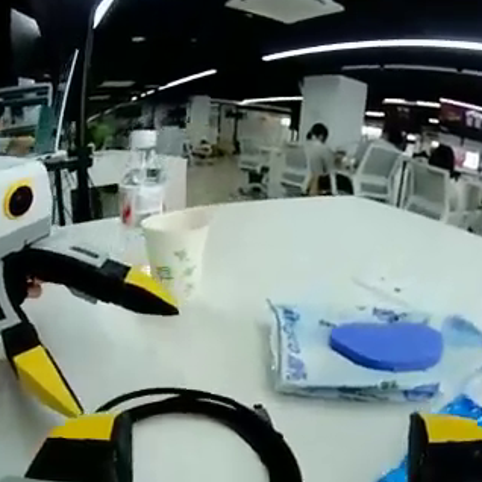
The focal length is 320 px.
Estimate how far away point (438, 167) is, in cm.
212.2
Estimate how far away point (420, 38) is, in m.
2.765
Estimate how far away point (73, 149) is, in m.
0.701
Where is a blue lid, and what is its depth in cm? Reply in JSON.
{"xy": [391, 347], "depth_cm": 25.1}
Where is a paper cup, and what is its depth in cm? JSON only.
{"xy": [176, 237], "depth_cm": 29.0}
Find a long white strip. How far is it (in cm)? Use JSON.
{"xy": [411, 44], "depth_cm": 293.7}
